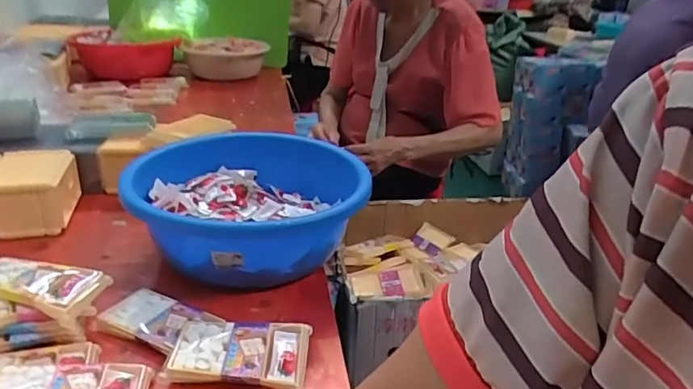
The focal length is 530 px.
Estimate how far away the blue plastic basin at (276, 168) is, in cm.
73.8
